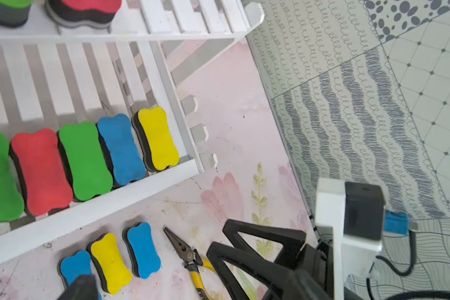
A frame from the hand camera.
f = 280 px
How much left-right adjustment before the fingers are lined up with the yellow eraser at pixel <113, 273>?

10.7 centimeters left

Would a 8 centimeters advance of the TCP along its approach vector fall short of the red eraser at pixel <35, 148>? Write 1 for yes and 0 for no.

1

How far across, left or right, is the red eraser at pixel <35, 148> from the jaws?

14.0 centimeters left

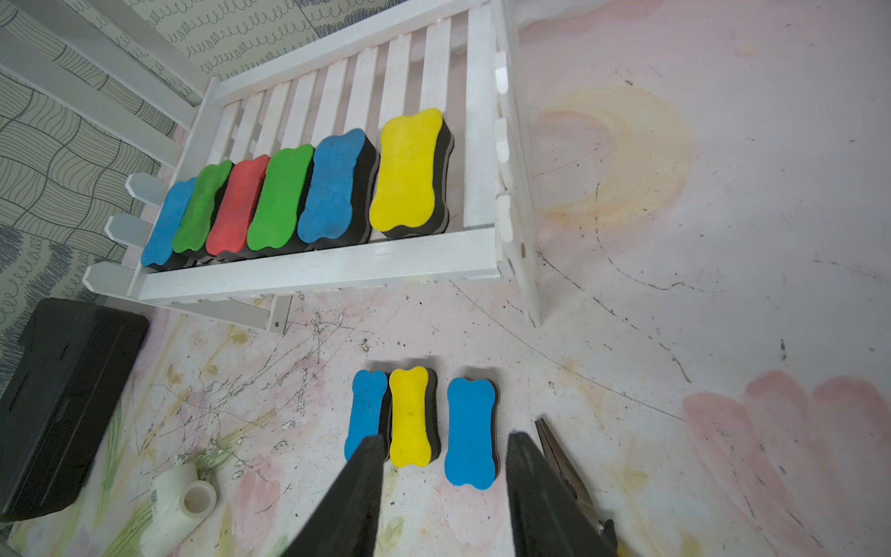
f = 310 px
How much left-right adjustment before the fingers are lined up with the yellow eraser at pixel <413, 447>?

2.4 centimeters left

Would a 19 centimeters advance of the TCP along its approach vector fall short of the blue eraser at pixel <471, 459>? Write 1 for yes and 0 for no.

0

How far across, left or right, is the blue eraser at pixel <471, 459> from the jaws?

2.1 centimeters right

